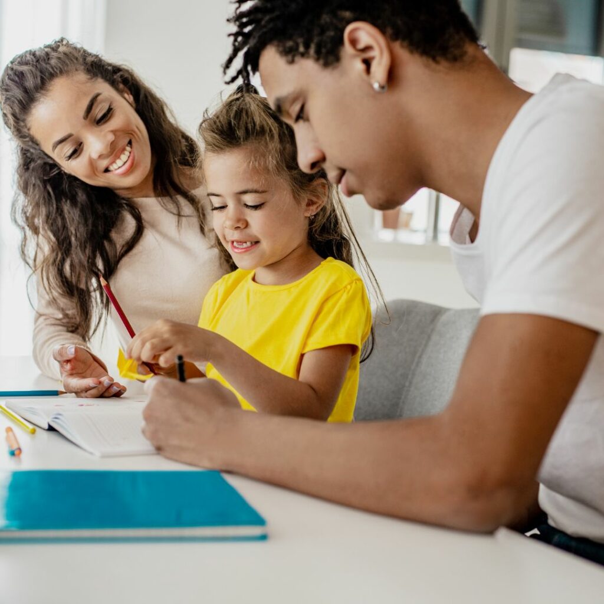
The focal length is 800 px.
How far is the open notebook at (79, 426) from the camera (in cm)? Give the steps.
Edges: (4, 403), (144, 407)
True size: about 18.4 cm
Size in the image = sqrt((144 - 4)^2 + (407 - 403)^2) = 140 px
Distance = focal length * true size / size in the image = 800 * 18.4 / 140 = 105.1 cm
